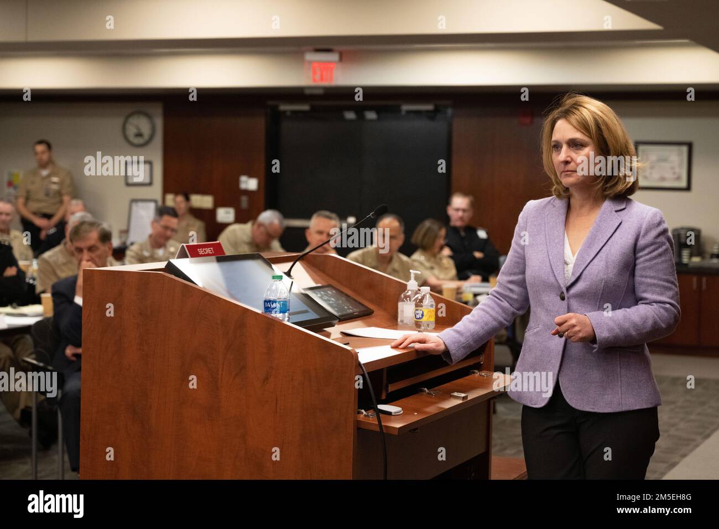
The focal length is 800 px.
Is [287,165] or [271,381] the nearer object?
[271,381]

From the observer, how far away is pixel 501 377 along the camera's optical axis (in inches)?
109

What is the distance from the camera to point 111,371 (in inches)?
95.3

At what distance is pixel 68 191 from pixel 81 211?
1.29m

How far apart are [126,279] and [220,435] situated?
0.55 meters

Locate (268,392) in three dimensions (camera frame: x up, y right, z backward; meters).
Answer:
(-0.35, -0.25, -2.21)

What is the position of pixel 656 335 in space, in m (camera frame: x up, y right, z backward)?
(-0.17, 0.72, -1.95)

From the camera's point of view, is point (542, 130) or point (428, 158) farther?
point (428, 158)

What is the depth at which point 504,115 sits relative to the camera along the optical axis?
859cm

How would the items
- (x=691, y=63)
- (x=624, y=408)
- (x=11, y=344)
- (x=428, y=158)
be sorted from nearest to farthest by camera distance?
(x=624, y=408)
(x=11, y=344)
(x=691, y=63)
(x=428, y=158)

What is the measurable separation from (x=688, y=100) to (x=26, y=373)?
6763 mm

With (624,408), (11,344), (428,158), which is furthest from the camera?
(428,158)

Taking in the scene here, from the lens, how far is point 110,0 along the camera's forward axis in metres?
5.96

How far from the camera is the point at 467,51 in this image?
778 cm

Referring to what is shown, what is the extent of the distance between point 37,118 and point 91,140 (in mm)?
817

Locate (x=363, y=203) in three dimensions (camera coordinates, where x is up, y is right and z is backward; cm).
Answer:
(70, 4, -919)

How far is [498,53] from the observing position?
770 cm

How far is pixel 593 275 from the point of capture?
195 cm

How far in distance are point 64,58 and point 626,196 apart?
7959 millimetres

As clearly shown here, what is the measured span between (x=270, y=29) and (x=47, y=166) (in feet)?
15.8

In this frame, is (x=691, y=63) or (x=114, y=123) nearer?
(x=691, y=63)

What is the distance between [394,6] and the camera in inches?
223

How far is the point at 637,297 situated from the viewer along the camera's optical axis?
1957 mm
